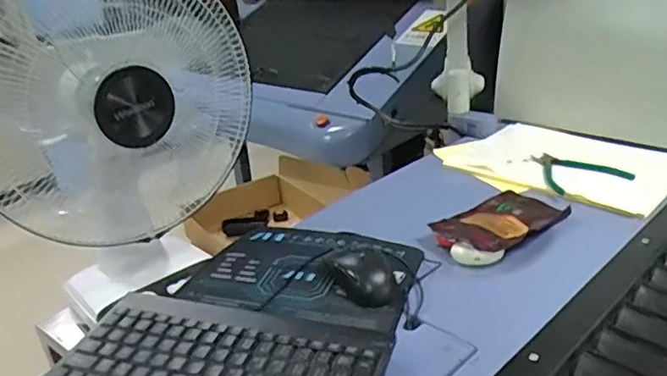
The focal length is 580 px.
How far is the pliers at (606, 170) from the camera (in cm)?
89.0
